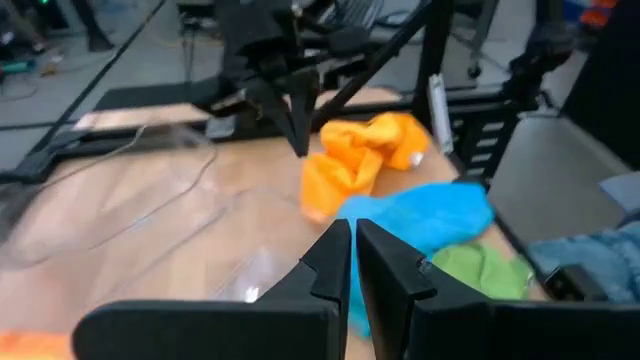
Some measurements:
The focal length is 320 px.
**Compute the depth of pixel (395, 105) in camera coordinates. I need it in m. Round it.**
0.7 meters

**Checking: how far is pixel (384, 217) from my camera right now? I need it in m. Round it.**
0.5 meters

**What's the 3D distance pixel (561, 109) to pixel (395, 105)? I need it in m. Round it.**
2.4 meters

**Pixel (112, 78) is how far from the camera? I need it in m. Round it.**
3.0 meters

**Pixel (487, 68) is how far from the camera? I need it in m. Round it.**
2.9 meters

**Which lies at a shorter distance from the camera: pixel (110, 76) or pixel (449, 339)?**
Pixel (449, 339)

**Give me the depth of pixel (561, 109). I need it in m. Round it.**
2.4 meters

